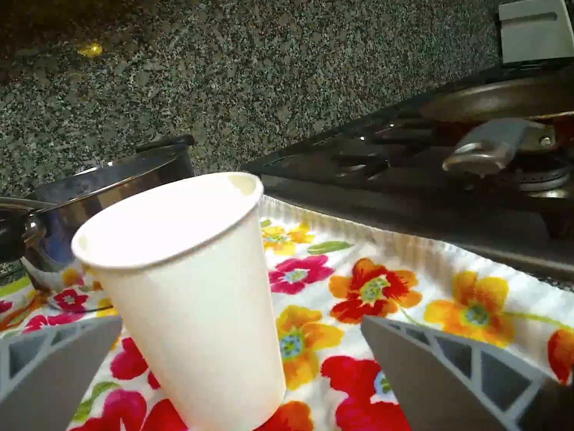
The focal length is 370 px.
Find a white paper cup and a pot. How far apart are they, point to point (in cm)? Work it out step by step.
White paper cup: pixel (177, 252), depth ≈ 11.9 cm
Pot: pixel (37, 228), depth ≈ 28.4 cm
Offset in the image plane ≈ 13.9 cm
Depth offset = 28.4 - 11.9 = 16.5 cm
Straight-line distance = √(offset in the image plane² + depth offset²) = √(13.9² + 16.5²) = 21.6 cm
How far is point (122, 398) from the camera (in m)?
0.209
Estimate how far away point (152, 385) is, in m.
0.218
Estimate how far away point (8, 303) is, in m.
0.403
